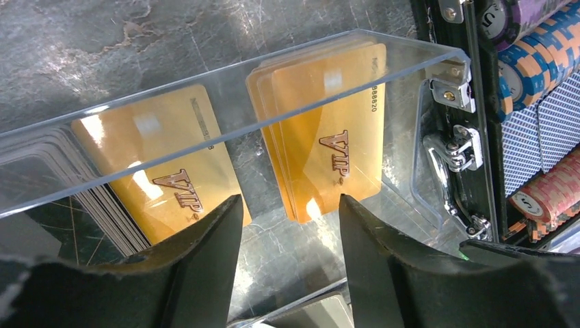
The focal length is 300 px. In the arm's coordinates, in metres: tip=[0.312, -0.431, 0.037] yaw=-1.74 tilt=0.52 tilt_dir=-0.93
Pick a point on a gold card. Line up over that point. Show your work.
Gold card: pixel (172, 191)
Where the gripper would land: (286, 195)
Gap right in the picture ≈ -0.054 m
Gap up in the picture ≈ 0.007 m
Picture right, in the arm's axes = (cos(yaw), sin(yaw)) = (cos(-1.74), sin(-1.74)) = (-0.168, -0.986)
Picture up, in the arm's axes = (-sin(yaw), cos(yaw)) = (0.986, -0.168)
Move = gap right * picture right + gap up * picture up = -0.054 * (-0.168, -0.986) + 0.007 * (0.986, -0.168) = (0.016, 0.052) m
New position = tip + move = (0.312, -0.431) + (0.016, 0.052) = (0.328, -0.379) m
Distance to move = sqrt(0.016^2 + 0.052^2) = 0.054 m
Lined up already (within 0.02 m)? 0.054 >= 0.02, so no
